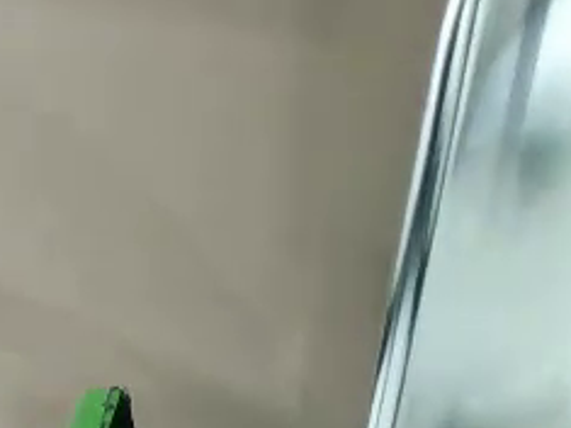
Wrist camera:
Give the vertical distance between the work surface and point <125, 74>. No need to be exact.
0 millimetres

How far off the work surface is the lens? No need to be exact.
164 millimetres

